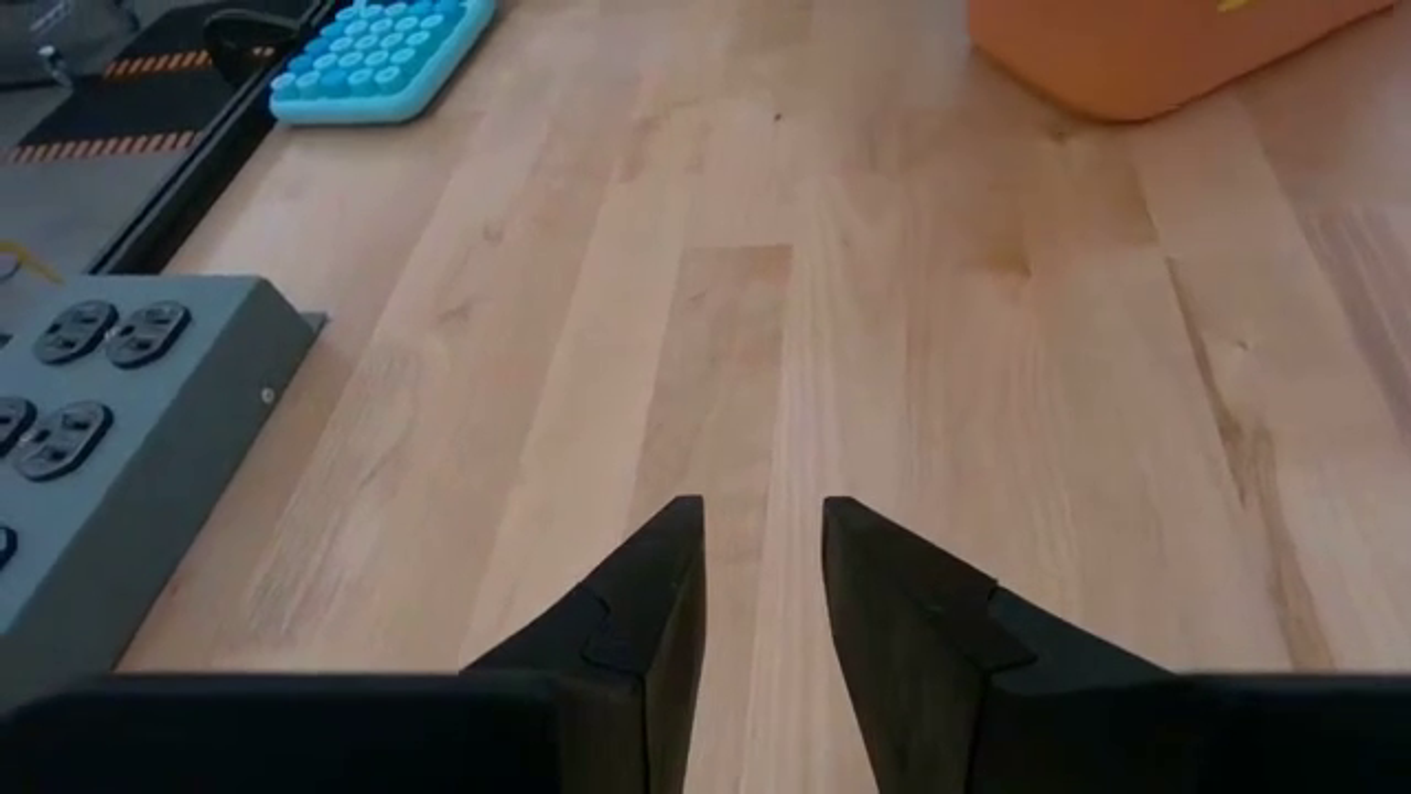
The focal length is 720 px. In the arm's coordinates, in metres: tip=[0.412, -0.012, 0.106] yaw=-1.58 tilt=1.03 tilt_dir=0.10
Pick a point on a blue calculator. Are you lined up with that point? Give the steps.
Blue calculator: pixel (369, 73)
Where the gripper would land if lowered straight down: (826, 719)
Offset right in the picture ≈ -0.226 m
Offset up in the picture ≈ 0.355 m
Picture right, in the arm's axes = (cos(yaw), sin(yaw)) = (cos(-1.58), sin(-1.58)) = (-0.009, -1.000)
Picture up, in the arm's axes = (-sin(yaw), cos(yaw)) = (1.000, -0.009)
Move = offset right × picture right + offset up × picture up = -0.226 × (-0.009, -1.000) + 0.355 × (1.000, -0.009) = (0.357, 0.223) m
New position = tip + move = (0.412, -0.012) + (0.357, 0.223) = (0.769, 0.211) m
Distance to move = √(0.357² + 0.223²) = 0.421 m
Lined up (within 0.02 m)? 0.421 ≥ 0.02, so no
